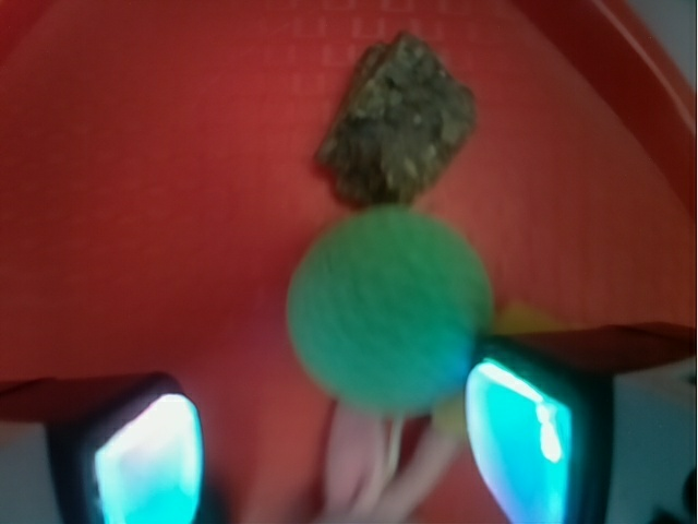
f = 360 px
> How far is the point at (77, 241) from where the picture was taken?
about 3.9 inches
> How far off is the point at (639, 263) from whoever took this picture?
about 3.8 inches
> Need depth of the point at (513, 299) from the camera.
about 3.8 inches
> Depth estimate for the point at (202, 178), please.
about 3.8 inches
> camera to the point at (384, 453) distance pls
about 3.3 inches
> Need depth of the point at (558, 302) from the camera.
about 3.8 inches
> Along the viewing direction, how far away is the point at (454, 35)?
about 3.7 inches
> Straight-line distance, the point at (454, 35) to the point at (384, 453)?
about 4.4 inches
